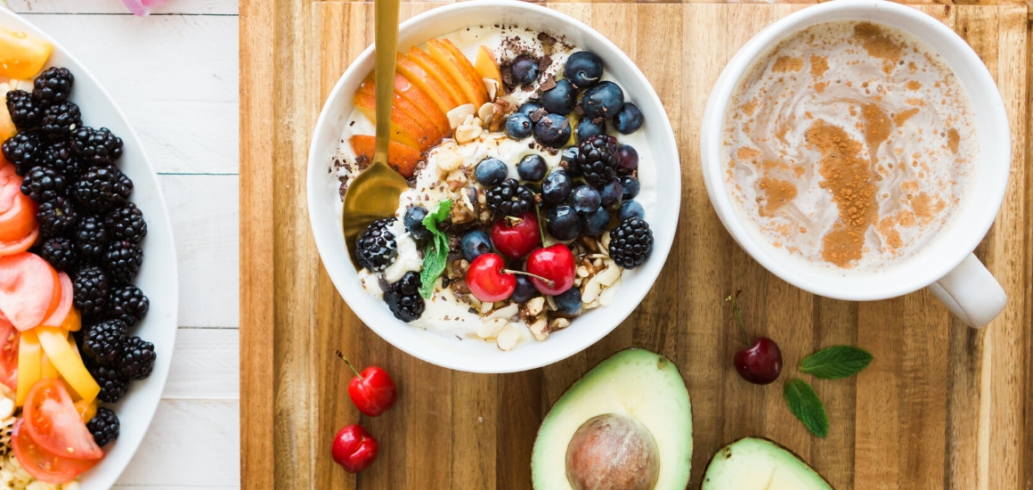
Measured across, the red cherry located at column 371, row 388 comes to 2.1 cm.
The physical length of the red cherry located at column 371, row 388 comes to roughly 3.4 cm.
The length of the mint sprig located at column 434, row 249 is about 4.0 cm.
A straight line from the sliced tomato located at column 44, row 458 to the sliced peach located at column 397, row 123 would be 24.1 cm long.
